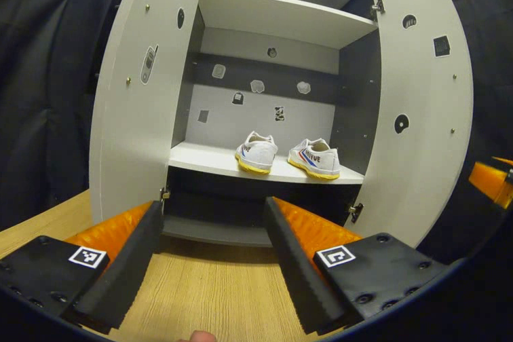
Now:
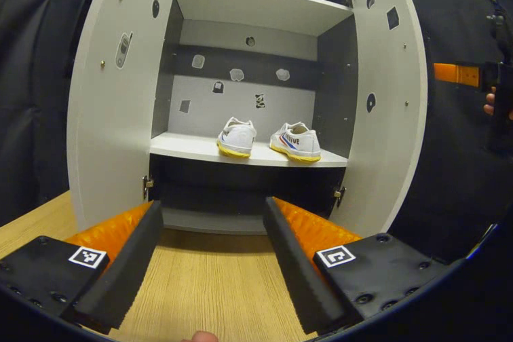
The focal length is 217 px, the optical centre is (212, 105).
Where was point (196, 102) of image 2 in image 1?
[215, 113]
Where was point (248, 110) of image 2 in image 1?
[267, 122]
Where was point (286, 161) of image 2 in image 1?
[304, 177]
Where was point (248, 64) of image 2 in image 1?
[269, 76]
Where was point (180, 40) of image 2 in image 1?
[201, 48]
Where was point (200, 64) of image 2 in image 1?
[220, 74]
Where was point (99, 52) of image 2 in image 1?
[125, 68]
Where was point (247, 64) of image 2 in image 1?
[268, 76]
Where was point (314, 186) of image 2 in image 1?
[330, 202]
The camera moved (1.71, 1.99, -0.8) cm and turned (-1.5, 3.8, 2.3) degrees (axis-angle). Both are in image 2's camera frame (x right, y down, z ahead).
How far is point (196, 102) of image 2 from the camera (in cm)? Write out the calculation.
In image 1: (215, 113)
Lens distortion: small
With the camera's turn undone = (215, 113) rotated by (1.5, -3.8, -2.3) degrees = (201, 107)
Parallax in x = 201 − 196 = 5 px, too small to triangulate
Estimated depth ≈ 72.6 cm
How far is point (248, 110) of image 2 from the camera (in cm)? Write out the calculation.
In image 1: (267, 122)
Lens distortion: small
With the camera's turn undone = (267, 122) rotated by (1.5, -3.8, -2.3) degrees = (252, 114)
Parallax in x = 252 − 248 = 4 px, too small to triangulate
Estimated depth ≈ 72.6 cm
